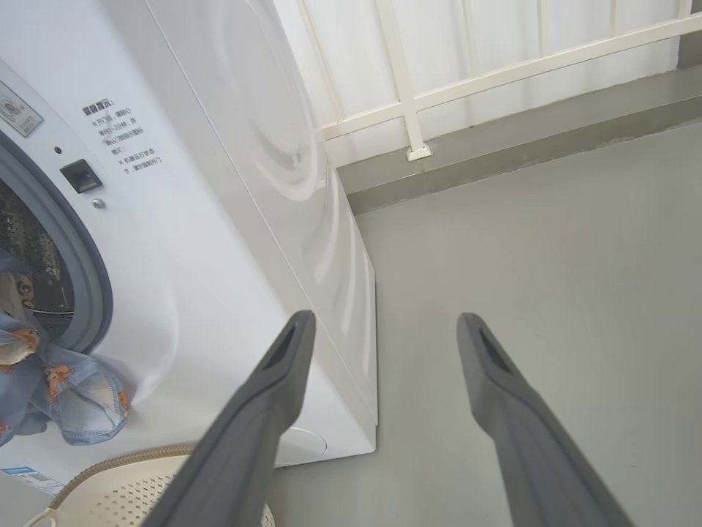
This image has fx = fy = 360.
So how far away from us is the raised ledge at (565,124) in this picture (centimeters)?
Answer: 90.9
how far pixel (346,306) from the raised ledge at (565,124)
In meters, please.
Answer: 0.817
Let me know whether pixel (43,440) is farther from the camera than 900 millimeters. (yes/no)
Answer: No.
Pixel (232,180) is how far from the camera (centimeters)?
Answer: 28.5
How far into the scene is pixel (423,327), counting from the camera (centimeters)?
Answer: 63.6
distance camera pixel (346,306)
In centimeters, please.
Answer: 51.2
